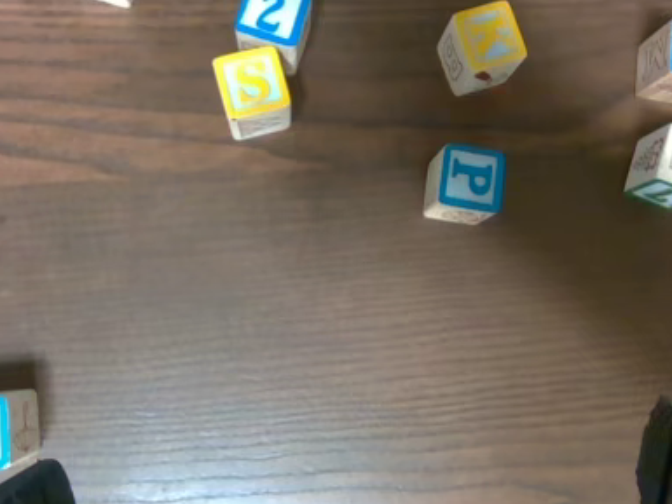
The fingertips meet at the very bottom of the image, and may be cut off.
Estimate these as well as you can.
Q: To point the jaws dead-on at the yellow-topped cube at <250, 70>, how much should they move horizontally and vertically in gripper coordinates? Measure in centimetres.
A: left 4.5 cm, then up 5.7 cm
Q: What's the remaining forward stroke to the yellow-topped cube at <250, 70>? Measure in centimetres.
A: 20.3 cm
